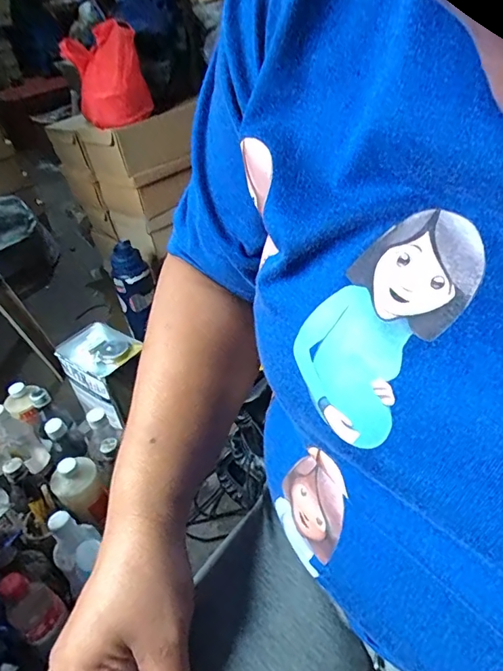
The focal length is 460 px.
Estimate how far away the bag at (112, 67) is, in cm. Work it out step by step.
Edge pixels: (94, 26), (131, 124)
Actual size: about 23.1 cm
Size in pixels = sqrt((131 - 94)^2 + (124 - 26)^2) = 105 px
Depth = focal length * actual size / size in pixels = 460 * 23.1 / 105 = 101.2 cm
